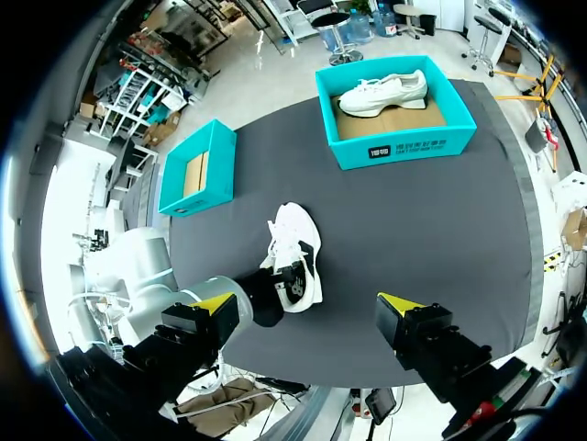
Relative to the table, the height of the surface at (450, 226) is 0.0 centimetres.
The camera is 50.2 centimetres above the table.
